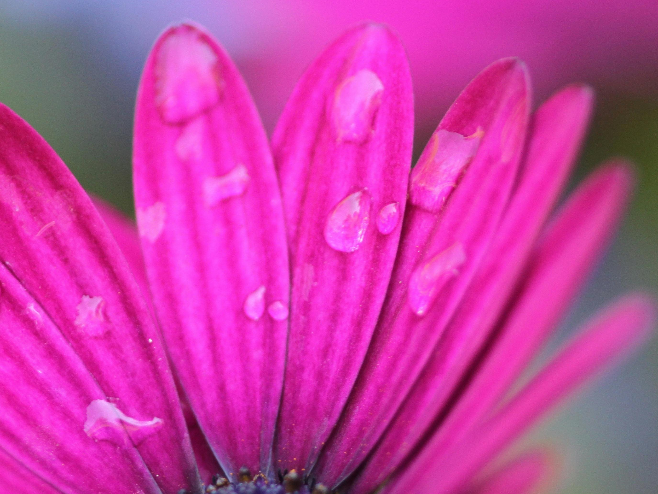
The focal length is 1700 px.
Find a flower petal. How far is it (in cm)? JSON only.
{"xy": [212, 240], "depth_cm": 9.8}
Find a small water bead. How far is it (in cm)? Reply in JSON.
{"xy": [185, 76], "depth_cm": 9.4}
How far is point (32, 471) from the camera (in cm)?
9.4
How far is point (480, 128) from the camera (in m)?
0.093
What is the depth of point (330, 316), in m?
0.100
